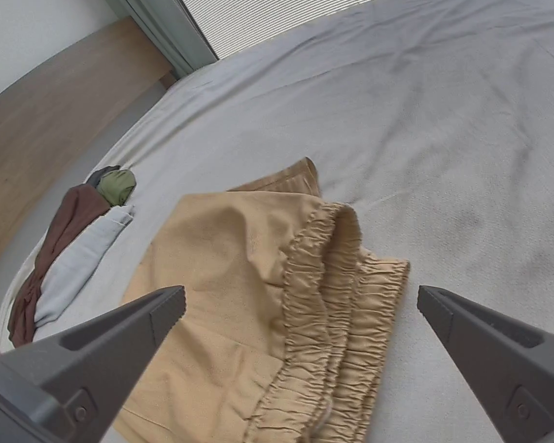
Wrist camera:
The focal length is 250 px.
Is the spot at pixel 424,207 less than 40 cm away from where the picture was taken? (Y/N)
Y
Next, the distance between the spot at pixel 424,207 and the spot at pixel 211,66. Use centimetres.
123.1 cm
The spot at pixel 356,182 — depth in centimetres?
22.6 cm
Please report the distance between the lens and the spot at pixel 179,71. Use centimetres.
118.6 cm
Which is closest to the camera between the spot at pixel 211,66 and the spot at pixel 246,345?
the spot at pixel 246,345
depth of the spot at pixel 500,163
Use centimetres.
15.4 cm
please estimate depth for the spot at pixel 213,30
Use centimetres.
103.7 cm
